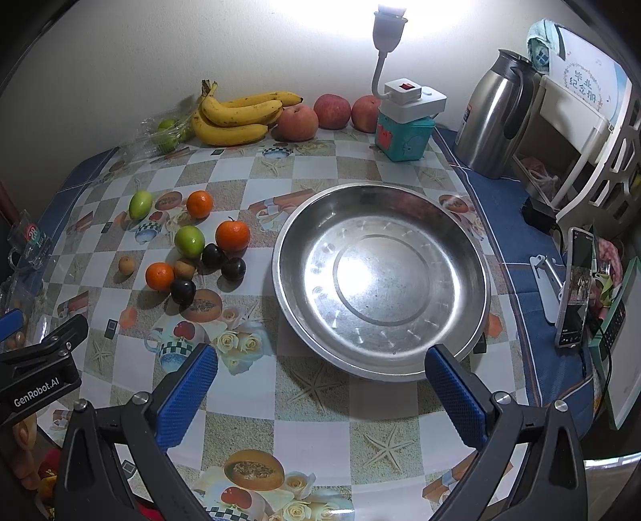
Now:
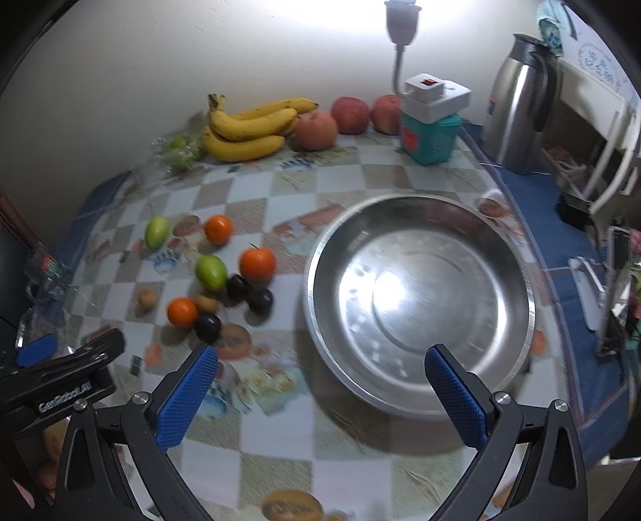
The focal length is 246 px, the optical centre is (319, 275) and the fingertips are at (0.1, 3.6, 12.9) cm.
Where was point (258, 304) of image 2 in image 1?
[231, 272]
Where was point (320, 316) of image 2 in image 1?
[286, 285]
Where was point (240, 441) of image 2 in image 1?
[206, 400]
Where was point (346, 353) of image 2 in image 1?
[309, 320]
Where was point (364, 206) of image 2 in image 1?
[333, 190]
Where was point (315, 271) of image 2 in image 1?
[284, 245]
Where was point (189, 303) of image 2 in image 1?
[167, 267]
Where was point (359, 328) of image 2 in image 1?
[322, 298]
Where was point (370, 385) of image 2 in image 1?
[332, 349]
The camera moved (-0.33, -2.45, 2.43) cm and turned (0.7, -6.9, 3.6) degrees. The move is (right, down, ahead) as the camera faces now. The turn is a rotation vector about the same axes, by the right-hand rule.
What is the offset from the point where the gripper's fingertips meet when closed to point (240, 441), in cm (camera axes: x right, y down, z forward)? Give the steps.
In image 1: (206, 400)
Lens distortion: too large to triangulate
Depth ≈ 17.9 cm
Right of the camera ≈ -7.2 cm
Down from the camera ≈ 15.1 cm
From the fingertips = (right, down, depth) - fingertips = (-7.2, 15.1, 17.9) - (0.1, 3.6, 12.9) = (-7.3, 11.5, 5.0) cm
Would closing now pinch that exact spot? no
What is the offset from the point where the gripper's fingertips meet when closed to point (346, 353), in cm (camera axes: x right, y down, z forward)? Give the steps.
In image 1: (309, 320)
Lens distortion: too large to triangulate
Depth ≈ 20.5 cm
Right of the camera ≈ 2.3 cm
Down from the camera ≈ 6.8 cm
From the fingertips = (right, down, depth) - fingertips = (2.3, 6.8, 20.5) - (0.1, 3.6, 12.9) = (2.2, 3.2, 7.6) cm
Would closing now pinch that exact spot? no
